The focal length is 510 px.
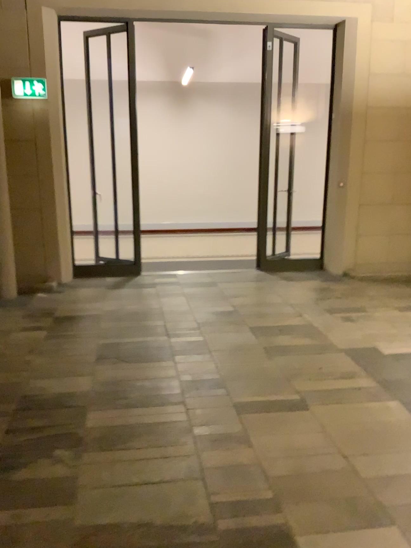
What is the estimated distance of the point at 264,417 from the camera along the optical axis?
306 centimetres

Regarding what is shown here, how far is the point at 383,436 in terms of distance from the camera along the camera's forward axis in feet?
9.43

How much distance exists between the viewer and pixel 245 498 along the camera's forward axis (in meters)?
2.32

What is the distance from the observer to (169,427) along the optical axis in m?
2.93

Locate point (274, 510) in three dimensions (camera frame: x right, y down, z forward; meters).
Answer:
(0.30, 1.04, 2.25)

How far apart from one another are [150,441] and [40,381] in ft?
3.60

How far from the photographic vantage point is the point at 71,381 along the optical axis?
3.49 metres

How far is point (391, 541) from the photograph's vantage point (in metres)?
2.09

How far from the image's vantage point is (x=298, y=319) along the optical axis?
4.91 m

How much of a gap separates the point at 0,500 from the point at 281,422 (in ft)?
5.10

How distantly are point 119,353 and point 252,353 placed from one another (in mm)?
1053

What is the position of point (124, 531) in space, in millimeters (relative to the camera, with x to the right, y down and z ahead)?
(-337, 1069, 2107)

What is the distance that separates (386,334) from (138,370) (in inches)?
88.0

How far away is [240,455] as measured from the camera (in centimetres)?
266

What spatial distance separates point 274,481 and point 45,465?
3.73ft

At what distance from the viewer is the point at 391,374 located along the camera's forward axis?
3.70 m

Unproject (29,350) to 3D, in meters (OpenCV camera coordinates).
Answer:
(-1.40, 0.61, 4.02)
